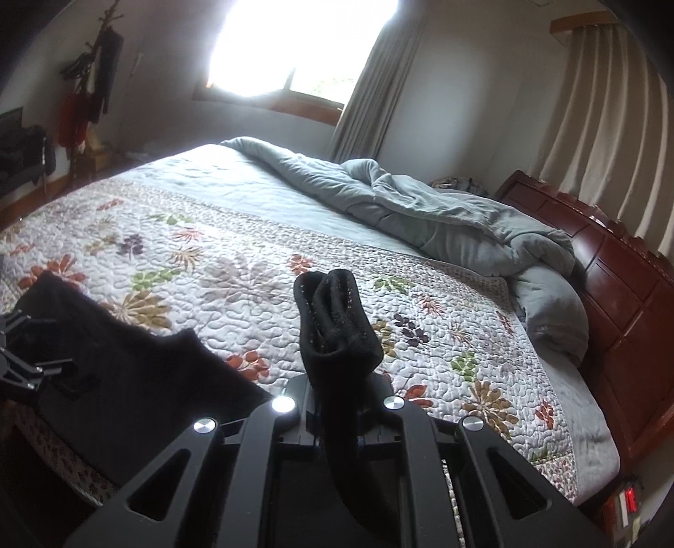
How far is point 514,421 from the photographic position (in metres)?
0.34

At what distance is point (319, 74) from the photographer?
1621mm

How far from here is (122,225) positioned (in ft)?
1.45

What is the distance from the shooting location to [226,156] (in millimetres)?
1195

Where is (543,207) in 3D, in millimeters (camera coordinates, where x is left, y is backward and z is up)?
(-1196, -1088, 462)

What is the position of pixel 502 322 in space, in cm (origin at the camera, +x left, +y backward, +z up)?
(-47.2, -62.4, -10.2)

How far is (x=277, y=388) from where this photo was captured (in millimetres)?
298

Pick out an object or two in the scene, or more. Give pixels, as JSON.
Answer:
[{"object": "bright window", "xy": [295, 47]}]

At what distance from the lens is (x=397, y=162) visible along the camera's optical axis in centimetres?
183.2

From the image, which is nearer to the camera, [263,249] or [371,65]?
[263,249]

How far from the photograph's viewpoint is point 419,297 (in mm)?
606

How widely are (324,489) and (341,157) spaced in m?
1.98

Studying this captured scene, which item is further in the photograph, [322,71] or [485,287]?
[322,71]

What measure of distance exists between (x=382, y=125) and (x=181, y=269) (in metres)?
1.79

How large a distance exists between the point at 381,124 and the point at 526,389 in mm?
1873

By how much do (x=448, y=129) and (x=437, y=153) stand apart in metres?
0.25

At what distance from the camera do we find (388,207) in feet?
3.07

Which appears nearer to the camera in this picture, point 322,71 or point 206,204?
point 206,204
